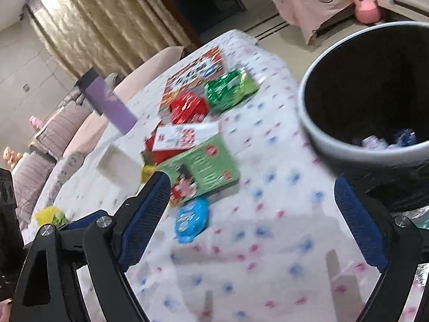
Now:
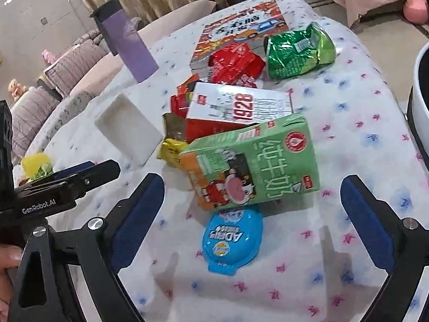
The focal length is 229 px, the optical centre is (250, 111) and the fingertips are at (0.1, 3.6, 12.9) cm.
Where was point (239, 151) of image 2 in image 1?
[181, 162]
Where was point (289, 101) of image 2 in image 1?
[218, 127]
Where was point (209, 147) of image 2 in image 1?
[165, 164]
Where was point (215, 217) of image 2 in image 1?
[180, 209]
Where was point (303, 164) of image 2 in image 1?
[220, 164]
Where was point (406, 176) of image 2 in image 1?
[295, 160]
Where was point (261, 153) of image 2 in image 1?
[194, 161]
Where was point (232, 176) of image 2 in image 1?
[182, 179]
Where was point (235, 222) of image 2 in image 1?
[191, 209]
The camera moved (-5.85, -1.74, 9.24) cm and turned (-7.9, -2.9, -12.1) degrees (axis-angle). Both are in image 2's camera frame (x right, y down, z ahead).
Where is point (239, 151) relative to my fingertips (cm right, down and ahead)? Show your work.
Match in image 1: (181, 162)
Lens distortion: too large to triangulate
Estimated depth ≈ 14.0 cm
Right of the camera = (x − centre x) × depth ÷ focal length = (239 − 250) × 14.0 ÷ 229 = -0.7 cm
Down from the camera = (y − centre y) × depth ÷ focal length = (151 − 111) × 14.0 ÷ 229 = 2.4 cm
From the fingertips = (right, down, depth) − fingertips = (-0.7, 2.4, 14.0) − (0.1, 3.6, 12.9) = (-0.8, -1.2, 1.1) cm
Between the fingers? maybe
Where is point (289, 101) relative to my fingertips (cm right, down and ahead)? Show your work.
Match in image 1: (218, 127)
Lens distortion: small
Without the rotation = (218, 127) rotated by (7.9, 2.9, 12.1) degrees = (230, 90)
Shift in x = 230 − 289 = -59 px
Pixels from centre = 230 − 250 = -20 px
Depth = (focal length × move right − pixels from centre × move ahead) ÷ shift = (229 × (-5.85) − (-20) × 9.24) ÷ (-59) = (-1339.65 − (-184.8)) ÷ (-59) = -1154.85 ÷ (-59) = 19.6 cm
Right of the camera = (x − centre x) × depth ÷ focal length = (289 − 250) × 19.6 ÷ 229 = 3.3 cm
Down from the camera = (y − centre y) × depth ÷ focal length = (101 − 111) × 19.6 ÷ 229 = -0.9 cm
From the fingertips = (right, down, depth) − fingertips = (3.3, -0.9, 19.6) − (0.1, 3.6, 12.9) = (3.2, -4.5, 6.7) cm
Between the fingers? no
